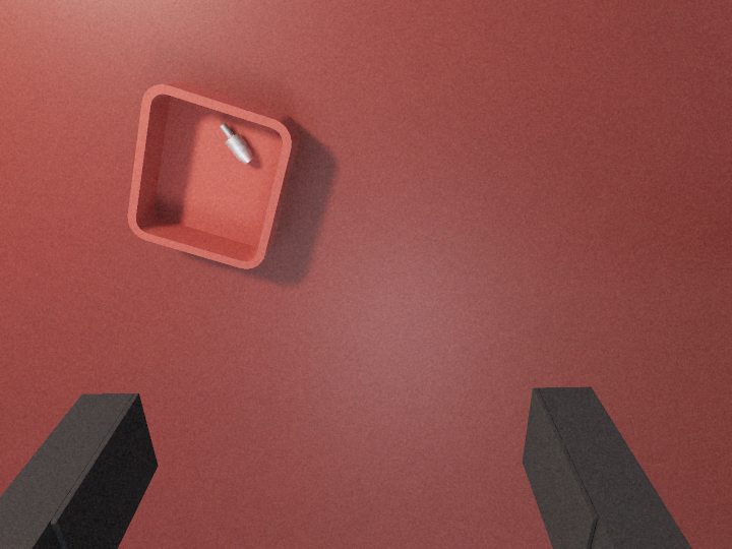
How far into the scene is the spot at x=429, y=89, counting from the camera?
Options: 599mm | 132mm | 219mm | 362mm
362mm
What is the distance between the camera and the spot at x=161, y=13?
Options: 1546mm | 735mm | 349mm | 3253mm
349mm
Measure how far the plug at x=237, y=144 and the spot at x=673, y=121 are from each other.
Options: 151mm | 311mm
311mm
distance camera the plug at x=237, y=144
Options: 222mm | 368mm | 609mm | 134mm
368mm
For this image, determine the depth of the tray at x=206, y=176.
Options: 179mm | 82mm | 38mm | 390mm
390mm
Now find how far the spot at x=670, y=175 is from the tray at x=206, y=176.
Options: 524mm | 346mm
346mm
